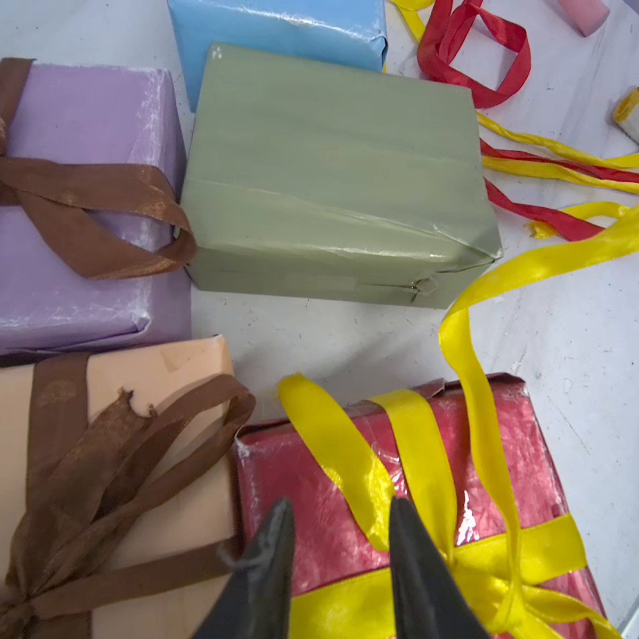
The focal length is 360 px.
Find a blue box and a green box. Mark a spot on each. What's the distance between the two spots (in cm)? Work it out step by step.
Blue box: at (275, 26), depth ≈ 21.7 cm
Green box: at (331, 165), depth ≈ 20.1 cm
Gap in the image plane ≈ 9.1 cm
Depth gap = 21.7 − 20.1 = 1.6 cm
Total distance = √(gap in the image plane² + depth gap²) = √(9.1² + 1.6²) = 9.2 cm
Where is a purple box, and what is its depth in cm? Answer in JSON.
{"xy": [77, 122], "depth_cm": 17.0}
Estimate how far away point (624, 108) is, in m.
0.35
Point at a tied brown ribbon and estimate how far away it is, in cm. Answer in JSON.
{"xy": [66, 499], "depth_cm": 12.8}
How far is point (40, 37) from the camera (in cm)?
27.5
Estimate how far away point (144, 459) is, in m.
0.14
